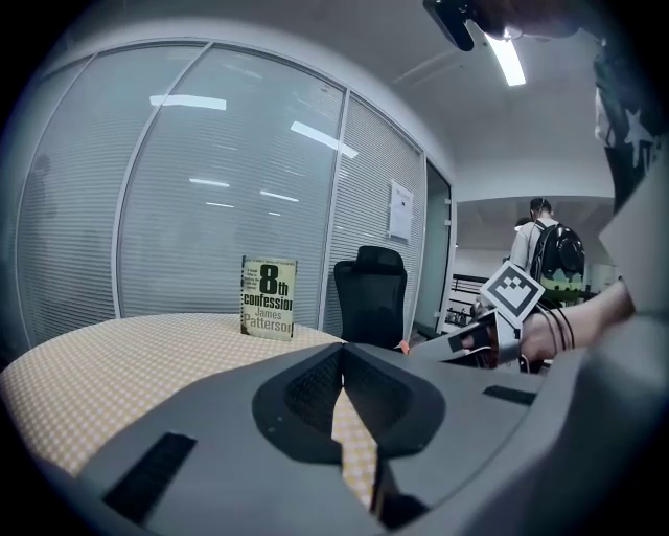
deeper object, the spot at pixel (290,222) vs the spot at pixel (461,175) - the spot at pixel (461,175)
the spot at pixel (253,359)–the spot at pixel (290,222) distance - 25.2 in
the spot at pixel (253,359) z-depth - 13.2 in
